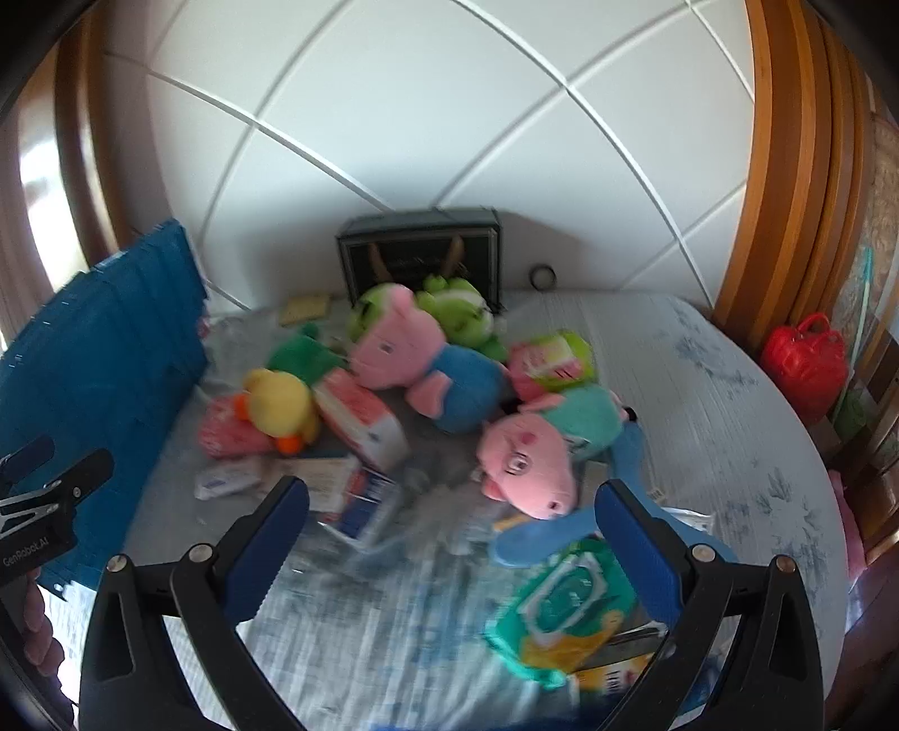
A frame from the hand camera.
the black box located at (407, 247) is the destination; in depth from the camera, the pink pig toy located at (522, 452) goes farther
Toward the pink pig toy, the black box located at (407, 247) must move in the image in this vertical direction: down.
